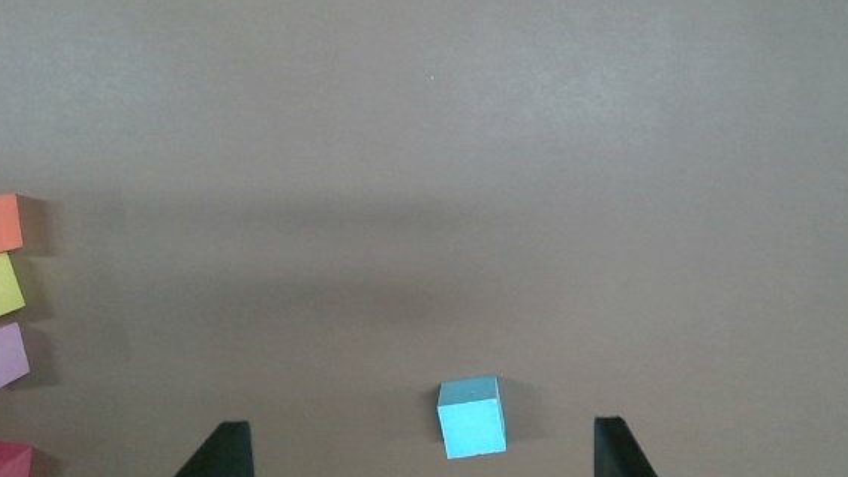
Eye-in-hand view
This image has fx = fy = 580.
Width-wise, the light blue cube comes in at 6.2 centimeters.
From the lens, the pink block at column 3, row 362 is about 63.1 centimeters away.
